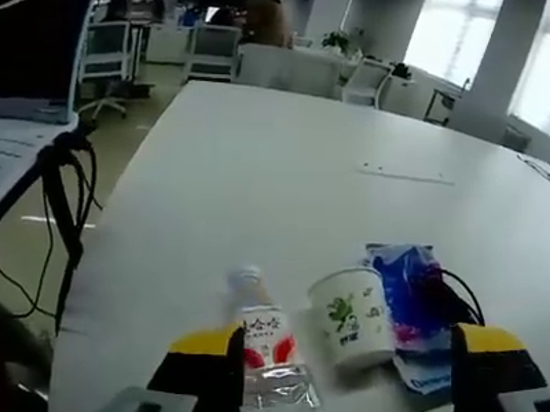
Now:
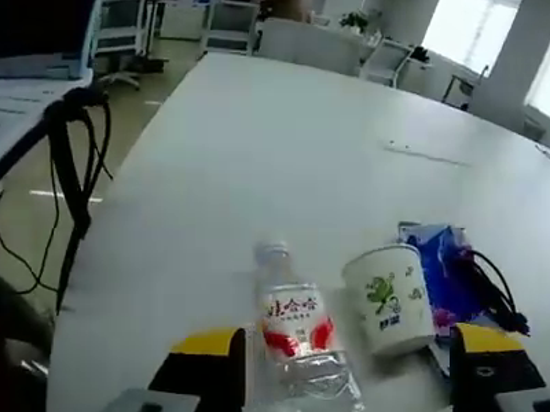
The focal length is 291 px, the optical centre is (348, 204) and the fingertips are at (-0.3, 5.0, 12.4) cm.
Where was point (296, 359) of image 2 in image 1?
[261, 371]
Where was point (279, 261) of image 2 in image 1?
[249, 286]
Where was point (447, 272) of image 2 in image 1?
[412, 290]
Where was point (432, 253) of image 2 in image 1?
[398, 272]
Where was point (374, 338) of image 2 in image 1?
[336, 353]
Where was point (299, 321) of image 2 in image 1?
[264, 338]
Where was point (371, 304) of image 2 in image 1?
[333, 322]
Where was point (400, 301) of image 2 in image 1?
[359, 319]
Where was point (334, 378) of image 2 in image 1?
[295, 388]
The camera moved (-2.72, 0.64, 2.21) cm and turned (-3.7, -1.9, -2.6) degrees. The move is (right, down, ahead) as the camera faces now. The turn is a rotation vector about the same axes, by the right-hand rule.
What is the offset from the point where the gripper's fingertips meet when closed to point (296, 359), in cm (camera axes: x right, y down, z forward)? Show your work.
Match in image 1: (261, 371)
Lens distortion: too large to triangulate
Estimated depth ≈ 15.4 cm
Right of the camera ≈ -3.1 cm
Down from the camera ≈ 9.3 cm
From the fingertips = (right, down, depth) - fingertips = (-3.1, 9.3, 15.4) - (-0.3, 5.0, 12.4) = (-2.8, 4.3, 3.0) cm
Between the fingers? no
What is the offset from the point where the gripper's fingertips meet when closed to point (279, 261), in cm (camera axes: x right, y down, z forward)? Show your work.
Match in image 1: (249, 286)
Lens distortion: too large to triangulate
Estimated depth ≈ 21.7 cm
Right of the camera ≈ -5.3 cm
Down from the camera ≈ 4.4 cm
From the fingertips = (right, down, depth) - fingertips = (-5.3, 4.4, 21.7) - (-0.3, 5.0, 12.4) = (-5.0, -0.6, 9.3) cm
Between the fingers? no
